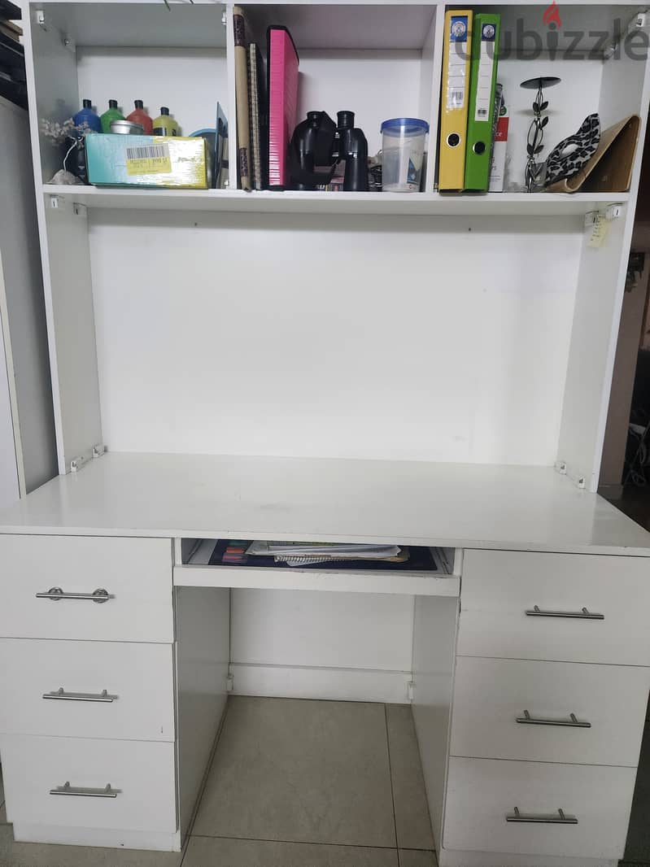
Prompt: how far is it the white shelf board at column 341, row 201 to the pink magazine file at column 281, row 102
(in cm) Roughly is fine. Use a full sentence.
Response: The vector from the white shelf board at column 341, row 201 to the pink magazine file at column 281, row 102 has a length of 20 centimeters.

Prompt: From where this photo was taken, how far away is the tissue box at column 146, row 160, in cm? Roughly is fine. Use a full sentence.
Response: The distance from the camera to the tissue box at column 146, row 160 is 124 centimeters.

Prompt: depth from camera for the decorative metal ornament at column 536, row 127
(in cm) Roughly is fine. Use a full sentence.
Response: In camera coordinates, the decorative metal ornament at column 536, row 127 has a depth of 139 centimeters.

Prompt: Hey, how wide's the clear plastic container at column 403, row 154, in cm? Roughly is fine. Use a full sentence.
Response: The width of the clear plastic container at column 403, row 154 is 7 centimeters.

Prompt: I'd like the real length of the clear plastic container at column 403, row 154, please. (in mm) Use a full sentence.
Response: The true length of the clear plastic container at column 403, row 154, not its pixel size, is 134 millimeters.

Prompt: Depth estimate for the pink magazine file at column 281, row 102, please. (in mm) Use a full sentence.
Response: The pink magazine file at column 281, row 102 appears at a camera distance of 1214 millimeters.

